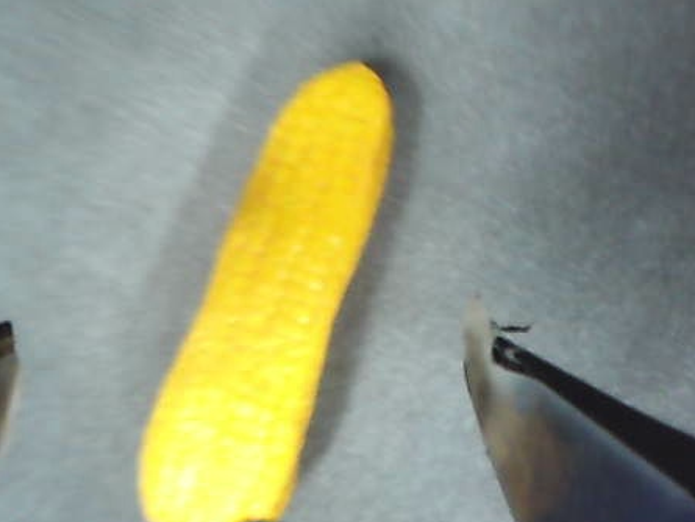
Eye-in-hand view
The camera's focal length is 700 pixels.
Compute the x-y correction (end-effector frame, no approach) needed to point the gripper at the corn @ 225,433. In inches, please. 0.2 left, 1.7 down
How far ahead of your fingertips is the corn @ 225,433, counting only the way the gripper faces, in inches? 1.0
